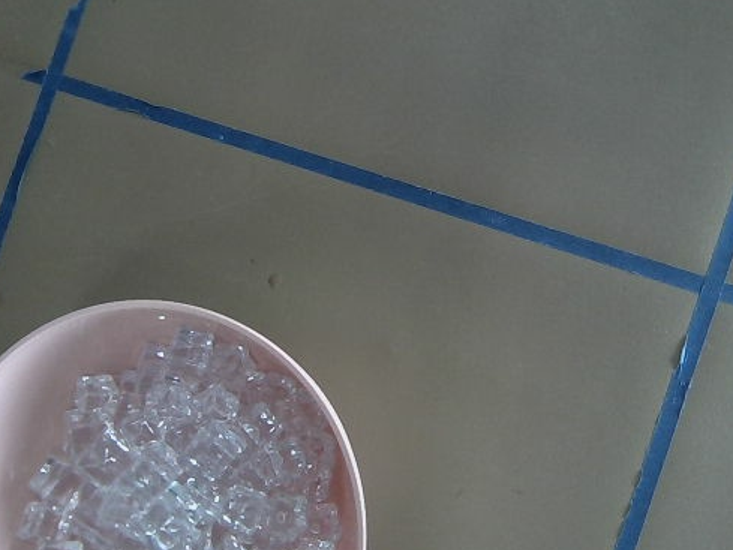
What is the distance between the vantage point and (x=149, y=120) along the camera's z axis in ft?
1.377

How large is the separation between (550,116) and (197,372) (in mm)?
239

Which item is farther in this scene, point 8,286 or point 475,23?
point 8,286

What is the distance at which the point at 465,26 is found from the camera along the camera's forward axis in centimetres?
39.6

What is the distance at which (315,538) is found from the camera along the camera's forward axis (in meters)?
0.353

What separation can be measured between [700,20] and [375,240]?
218 millimetres

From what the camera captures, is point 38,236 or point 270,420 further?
point 38,236

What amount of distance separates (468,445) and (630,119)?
0.203 meters

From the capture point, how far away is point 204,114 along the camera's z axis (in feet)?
1.362

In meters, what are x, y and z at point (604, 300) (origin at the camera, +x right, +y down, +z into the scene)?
(0.131, 0.014, 0.378)

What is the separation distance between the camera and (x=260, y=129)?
41.0 cm

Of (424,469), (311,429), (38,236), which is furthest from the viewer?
(38,236)

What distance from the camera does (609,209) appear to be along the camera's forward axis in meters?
0.380

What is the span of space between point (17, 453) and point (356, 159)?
239 mm

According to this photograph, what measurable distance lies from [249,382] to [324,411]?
0.223 ft

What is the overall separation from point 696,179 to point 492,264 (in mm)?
120

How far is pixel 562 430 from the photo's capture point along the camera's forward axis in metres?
0.377

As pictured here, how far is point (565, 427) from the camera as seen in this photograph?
0.377m

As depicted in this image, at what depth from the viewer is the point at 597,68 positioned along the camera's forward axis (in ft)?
1.261

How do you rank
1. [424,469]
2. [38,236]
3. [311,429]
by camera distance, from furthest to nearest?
1. [38,236]
2. [424,469]
3. [311,429]

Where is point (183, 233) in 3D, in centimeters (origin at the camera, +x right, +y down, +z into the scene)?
(-10.8, -2.5, 41.3)

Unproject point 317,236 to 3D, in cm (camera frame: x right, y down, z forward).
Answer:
(-2.8, -2.3, 40.2)

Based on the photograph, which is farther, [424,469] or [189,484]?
[424,469]
